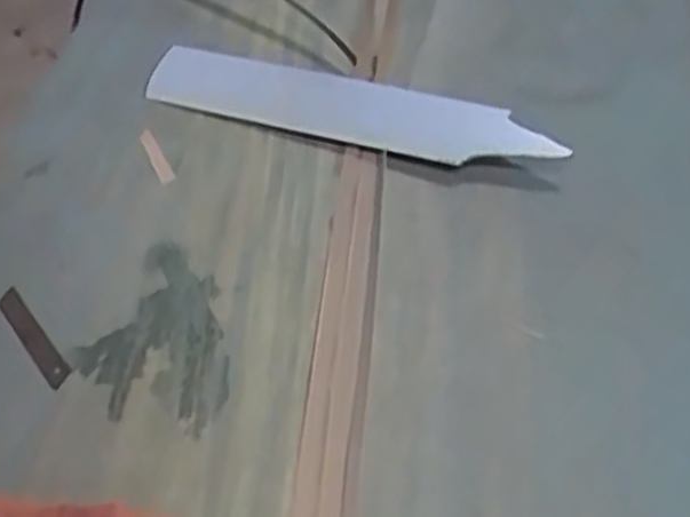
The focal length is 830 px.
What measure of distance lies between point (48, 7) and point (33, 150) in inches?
59.32

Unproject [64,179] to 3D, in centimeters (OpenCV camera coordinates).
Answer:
(-24.3, -6.9, 71.3)

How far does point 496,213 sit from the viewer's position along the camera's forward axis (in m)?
0.721

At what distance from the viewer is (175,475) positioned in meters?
0.539

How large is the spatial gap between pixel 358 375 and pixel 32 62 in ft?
5.477

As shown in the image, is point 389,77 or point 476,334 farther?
point 389,77

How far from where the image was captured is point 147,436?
55.9 cm

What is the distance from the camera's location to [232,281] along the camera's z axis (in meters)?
0.659

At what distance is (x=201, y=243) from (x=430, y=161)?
0.213 meters

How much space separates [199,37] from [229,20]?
3.7 centimetres

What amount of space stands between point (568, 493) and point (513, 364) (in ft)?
0.340

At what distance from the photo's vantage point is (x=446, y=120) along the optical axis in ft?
2.526

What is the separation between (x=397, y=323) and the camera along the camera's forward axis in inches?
25.11

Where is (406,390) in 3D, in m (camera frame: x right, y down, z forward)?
(0.044, 0.094, 0.590)

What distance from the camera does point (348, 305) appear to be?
63.6 cm

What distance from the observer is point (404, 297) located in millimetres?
653

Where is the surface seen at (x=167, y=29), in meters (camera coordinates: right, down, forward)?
(-0.189, -0.245, 0.879)

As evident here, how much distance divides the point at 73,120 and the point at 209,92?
0.134m

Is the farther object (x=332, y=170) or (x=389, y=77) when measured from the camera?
(x=389, y=77)

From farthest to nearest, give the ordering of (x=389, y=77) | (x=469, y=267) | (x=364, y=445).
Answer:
(x=389, y=77) → (x=469, y=267) → (x=364, y=445)

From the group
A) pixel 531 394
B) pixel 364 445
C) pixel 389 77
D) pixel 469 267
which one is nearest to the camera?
pixel 364 445

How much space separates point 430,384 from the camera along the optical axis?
0.598 m
